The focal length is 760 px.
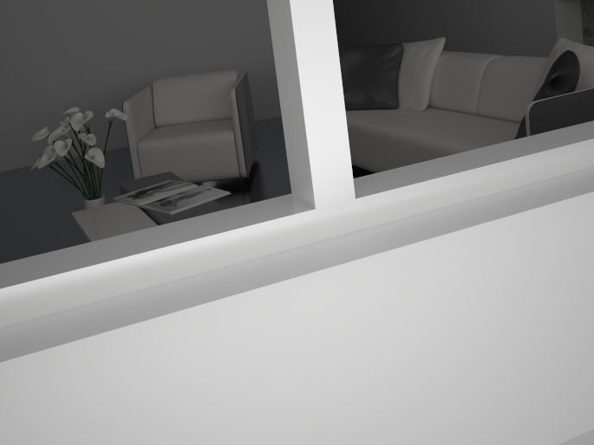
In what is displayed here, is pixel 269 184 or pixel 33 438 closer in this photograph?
pixel 33 438

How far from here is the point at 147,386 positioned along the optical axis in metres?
1.67

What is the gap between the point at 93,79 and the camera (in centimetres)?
663

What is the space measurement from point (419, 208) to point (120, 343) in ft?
2.21

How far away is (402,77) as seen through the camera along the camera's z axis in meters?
5.08

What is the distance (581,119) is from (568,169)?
6.74ft

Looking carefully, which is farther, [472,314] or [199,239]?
[472,314]

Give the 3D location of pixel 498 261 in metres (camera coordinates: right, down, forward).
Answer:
(0.51, 0.10, 1.96)

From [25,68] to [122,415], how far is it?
5.38 metres

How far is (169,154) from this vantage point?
5.04m

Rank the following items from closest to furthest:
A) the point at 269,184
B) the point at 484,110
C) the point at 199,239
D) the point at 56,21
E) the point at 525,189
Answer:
1. the point at 199,239
2. the point at 525,189
3. the point at 484,110
4. the point at 269,184
5. the point at 56,21

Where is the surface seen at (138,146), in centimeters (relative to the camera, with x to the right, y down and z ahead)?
(-105, -50, 505)

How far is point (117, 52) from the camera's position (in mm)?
6645

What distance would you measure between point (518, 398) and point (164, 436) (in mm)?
941

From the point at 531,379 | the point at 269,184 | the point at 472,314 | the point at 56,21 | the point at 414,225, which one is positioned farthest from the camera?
the point at 56,21

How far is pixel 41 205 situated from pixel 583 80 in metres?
3.60

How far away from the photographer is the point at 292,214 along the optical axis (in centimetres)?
135

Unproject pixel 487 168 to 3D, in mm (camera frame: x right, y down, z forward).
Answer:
(374, -105, 1492)

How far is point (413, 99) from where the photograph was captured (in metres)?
4.97

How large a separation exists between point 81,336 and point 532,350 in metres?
1.33

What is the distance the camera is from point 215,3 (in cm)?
687

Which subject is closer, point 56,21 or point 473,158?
point 473,158

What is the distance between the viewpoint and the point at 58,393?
1.60 m
